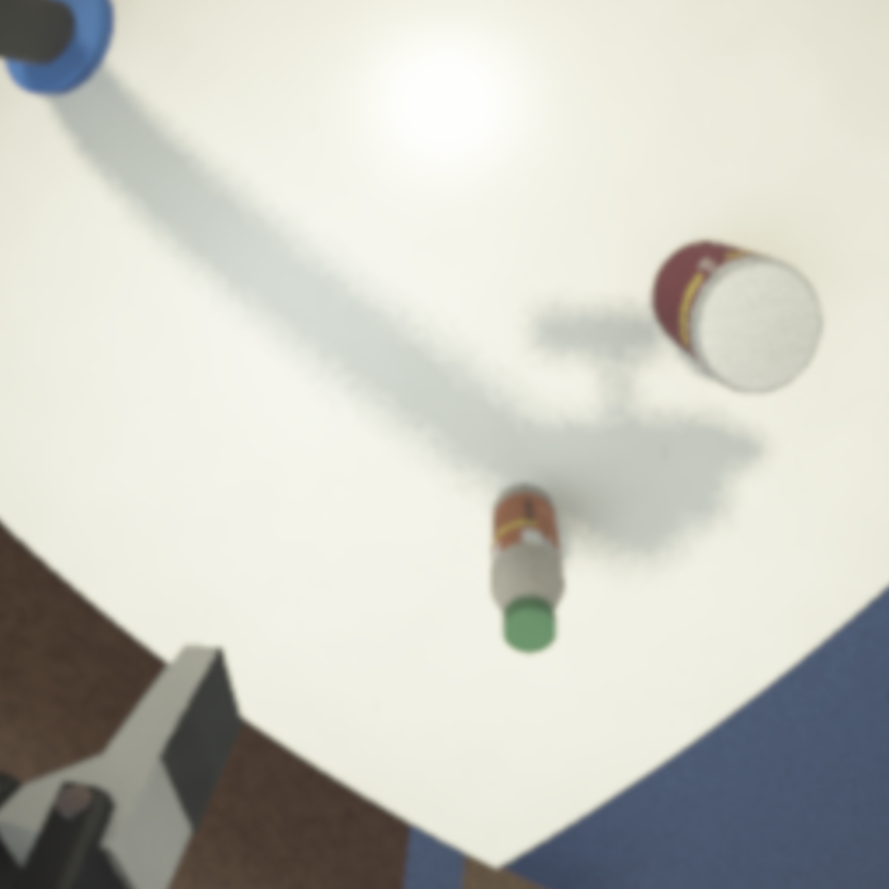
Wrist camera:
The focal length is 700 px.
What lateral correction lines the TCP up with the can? 10.6cm right.
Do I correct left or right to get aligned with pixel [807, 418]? Right, as far as I can tell.
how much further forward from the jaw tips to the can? I'd say 26.0cm.
